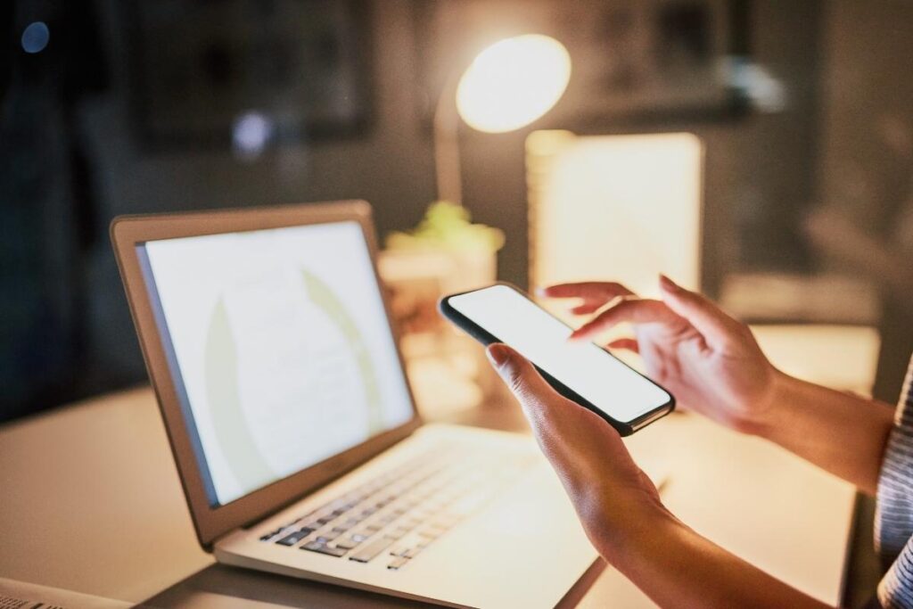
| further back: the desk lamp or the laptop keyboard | desk lamp |
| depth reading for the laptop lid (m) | 0.744 |
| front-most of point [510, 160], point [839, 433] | point [839, 433] |
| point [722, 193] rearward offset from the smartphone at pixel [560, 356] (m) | 0.743 |
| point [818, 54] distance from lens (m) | 1.419 |
